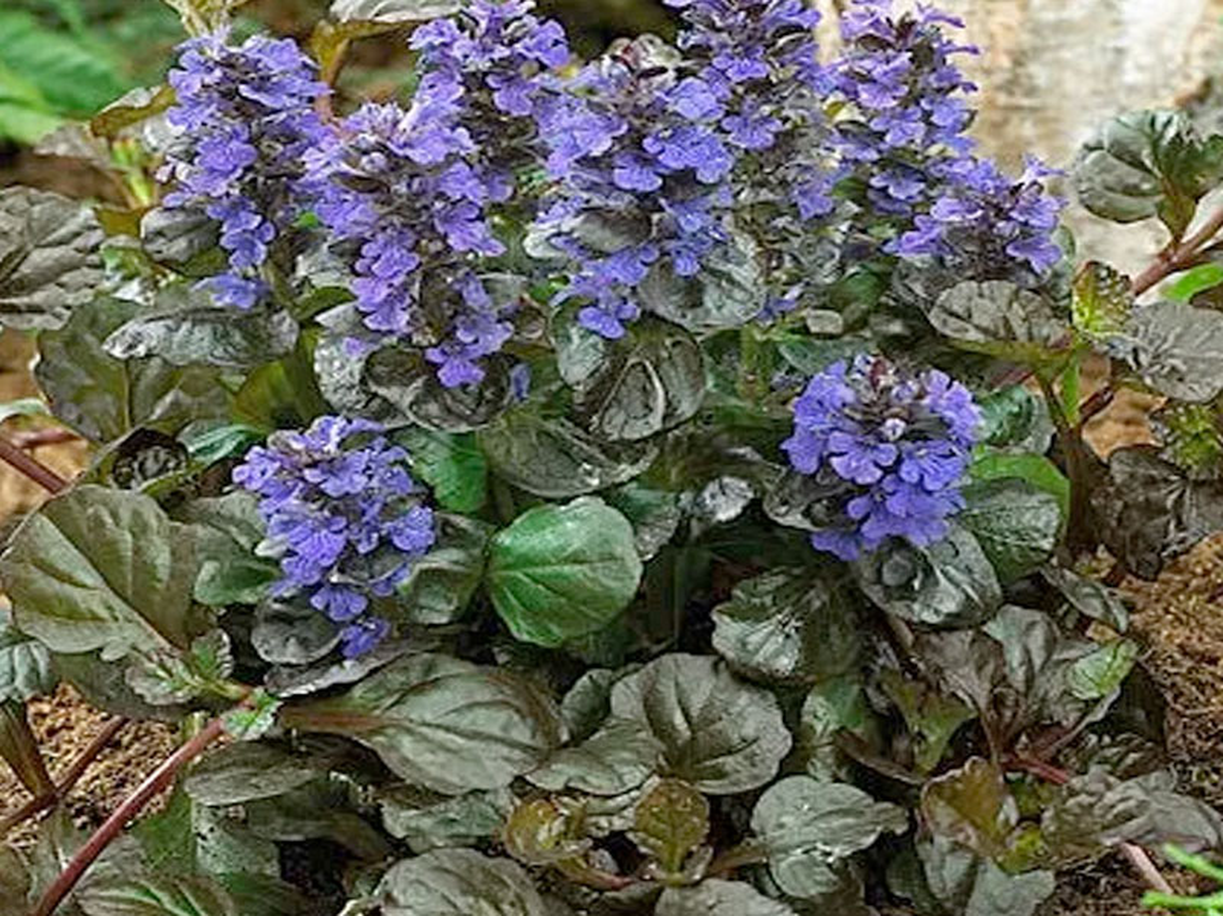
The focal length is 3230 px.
Does the green leaf at 441,722 measure wider than 2 cm across? (yes/no)

Yes.

Longest side of the clump of flowers at 635,179 — how long, in centimetres?

8.2 cm.

how big is the green leaf at 441,722 lengthwise
Use centimetres.

7.5 cm.

What gripper opening do I need for the clump of flowers at 635,179, in centimetres?

5.0 cm.

How far should the jaws open to grab the blue-violet flower at 338,520, in centimetres?

4.6 cm.

